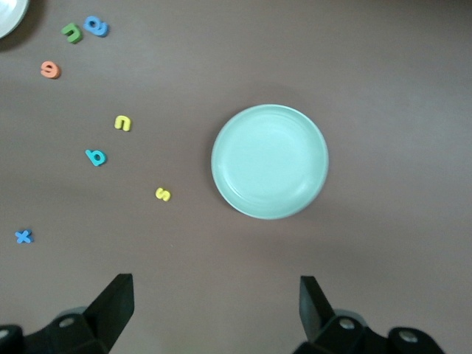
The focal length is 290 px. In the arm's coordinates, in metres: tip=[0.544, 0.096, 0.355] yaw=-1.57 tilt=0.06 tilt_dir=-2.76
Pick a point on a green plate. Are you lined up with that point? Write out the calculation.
Green plate: pixel (270, 161)
Spot straight below the gripper: (225, 178)
Error right in the picture ~ 0.081 m
Error up in the picture ~ 0.028 m
Picture right, in the arm's axes = (cos(yaw), sin(yaw)) = (cos(-1.57), sin(-1.57)) = (0.001, -1.000)
Picture up, in the arm's axes = (-sin(yaw), cos(yaw)) = (1.000, 0.001)
Move = error right * picture right + error up * picture up = 0.081 * (0.001, -1.000) + 0.028 * (1.000, 0.001) = (0.028, -0.081) m
Goal = tip + move = (0.544, 0.096) + (0.028, -0.081) = (0.572, 0.015) m
Length of the move = sqrt(0.028**2 + (-0.081)**2) = 0.086 m
Lined up (within 0.02 m)? 0.086 >= 0.02, so no
